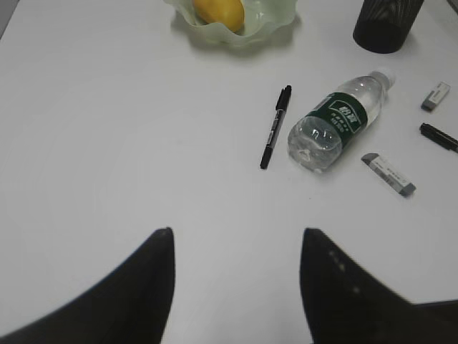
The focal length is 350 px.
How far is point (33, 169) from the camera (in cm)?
40.6
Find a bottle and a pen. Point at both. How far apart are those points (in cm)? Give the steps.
Bottle: at (318, 137), depth ≈ 38.0 cm
Pen: at (282, 104), depth ≈ 46.0 cm
Offset in the image plane ≈ 5.6 cm
Depth offset = 46.0 - 38.0 = 8.0 cm
Distance = √(offset in the image plane² + depth offset²) = √(5.6² + 8.0²) = 9.8 cm
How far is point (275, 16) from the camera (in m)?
0.574
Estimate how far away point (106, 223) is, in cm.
36.8
